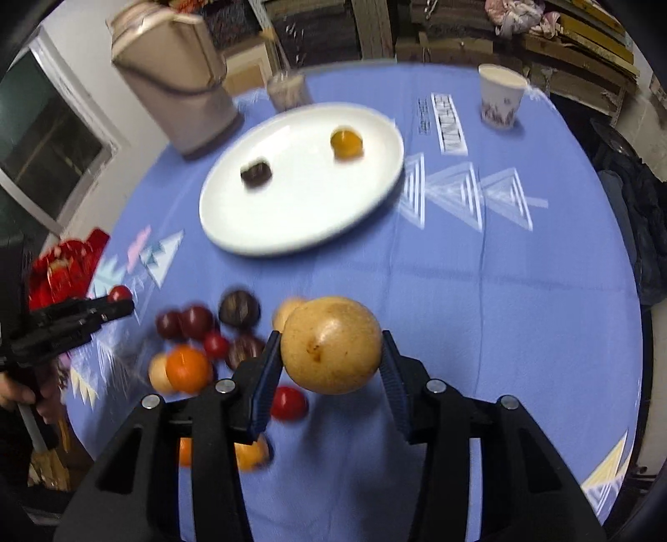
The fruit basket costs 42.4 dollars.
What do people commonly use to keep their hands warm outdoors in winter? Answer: Gloves or mittens
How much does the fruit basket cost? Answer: 42.4 dollars
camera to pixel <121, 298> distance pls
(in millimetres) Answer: 192 millimeters.
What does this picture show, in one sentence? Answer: It shows two black grippers picking up fruit at a table with a white plate on it.
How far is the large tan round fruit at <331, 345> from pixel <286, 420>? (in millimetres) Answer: 120 millimeters.
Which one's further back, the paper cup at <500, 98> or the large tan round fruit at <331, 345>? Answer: The paper cup.
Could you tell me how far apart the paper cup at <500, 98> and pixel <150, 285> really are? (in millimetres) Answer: 549 millimeters.
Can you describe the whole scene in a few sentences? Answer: A black gripper holds a round tan fruit above a table covered with a blue patterned cloth. A cluster of assorted fruit sits on the table, and a white plate holds one dark item and one yellow-orange item. A second black gripper on the left holds a small red item, and a large jug and a cup stand toward the back.
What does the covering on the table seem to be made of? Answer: Fabric or a similar cloth
